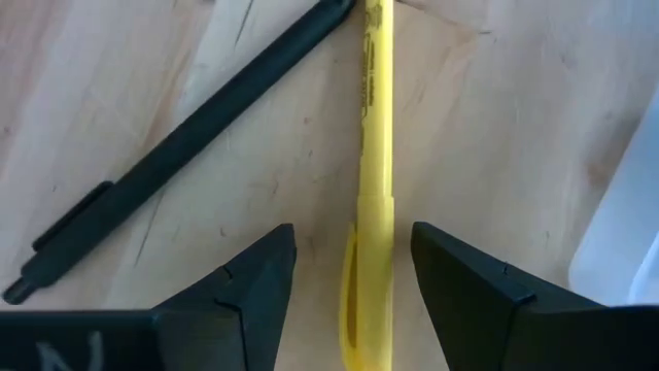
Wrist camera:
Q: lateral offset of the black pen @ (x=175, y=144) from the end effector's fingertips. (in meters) 0.053 meters to the left.
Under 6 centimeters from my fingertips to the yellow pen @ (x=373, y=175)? Yes.
